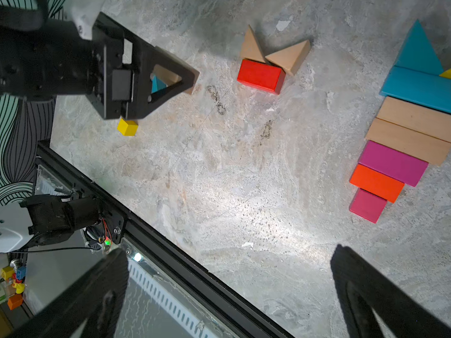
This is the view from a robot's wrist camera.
Question: Is the yellow cube seen at (127, 127) further left than the gripper is? Reply YES or NO.
Answer: YES

Question: Along the viewing direction, how far away is the yellow cube seen at (127, 127)?
Answer: About 0.407 m

Question: left or right of the gripper, the pink cube seen at (367, 206)?
Answer: Right

Question: Forward distance along the approach axis, fingertips to the pink cube seen at (367, 206)?
Answer: About 0.140 m

